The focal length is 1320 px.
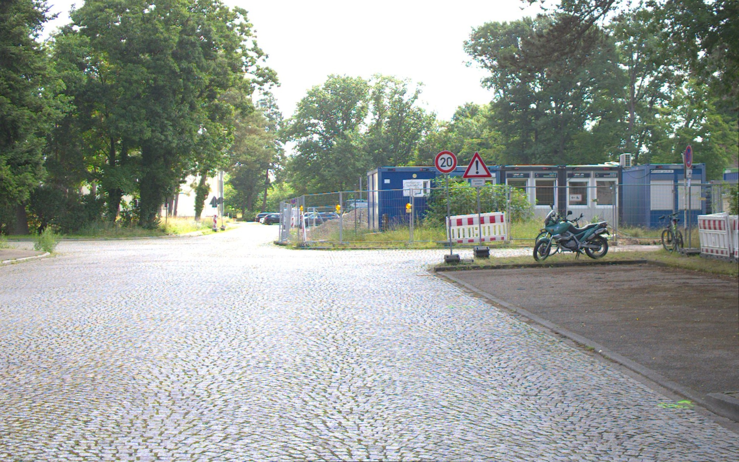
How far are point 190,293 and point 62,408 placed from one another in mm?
13812

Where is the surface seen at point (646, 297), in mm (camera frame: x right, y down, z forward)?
(4791, 1204, 22651)

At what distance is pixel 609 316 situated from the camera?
19.2 metres

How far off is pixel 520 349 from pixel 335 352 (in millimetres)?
2335

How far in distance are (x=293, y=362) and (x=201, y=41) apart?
2693 inches

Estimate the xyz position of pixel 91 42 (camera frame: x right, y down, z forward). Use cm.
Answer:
(-1595, -1057, 7645)

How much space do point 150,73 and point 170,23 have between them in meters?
3.58

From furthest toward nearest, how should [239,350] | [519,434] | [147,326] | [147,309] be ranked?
[147,309], [147,326], [239,350], [519,434]

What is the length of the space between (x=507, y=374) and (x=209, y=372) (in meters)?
2.86

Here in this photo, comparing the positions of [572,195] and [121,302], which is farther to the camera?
[572,195]

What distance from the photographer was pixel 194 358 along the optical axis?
13.3 meters

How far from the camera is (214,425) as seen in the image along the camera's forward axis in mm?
9231

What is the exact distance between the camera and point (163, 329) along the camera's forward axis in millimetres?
16307

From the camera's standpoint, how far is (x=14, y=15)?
1909 inches

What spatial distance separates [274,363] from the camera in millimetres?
13164

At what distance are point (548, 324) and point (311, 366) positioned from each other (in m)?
6.64

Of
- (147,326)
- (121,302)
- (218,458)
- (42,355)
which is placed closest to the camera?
(218,458)

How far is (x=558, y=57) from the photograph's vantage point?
38.7 m

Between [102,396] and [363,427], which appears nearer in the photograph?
[363,427]

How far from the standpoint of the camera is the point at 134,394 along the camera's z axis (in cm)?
1086

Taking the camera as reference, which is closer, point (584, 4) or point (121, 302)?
point (121, 302)

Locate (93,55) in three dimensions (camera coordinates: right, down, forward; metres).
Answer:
(-15.68, -9.75, 75.63)

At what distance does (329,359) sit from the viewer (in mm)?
13709
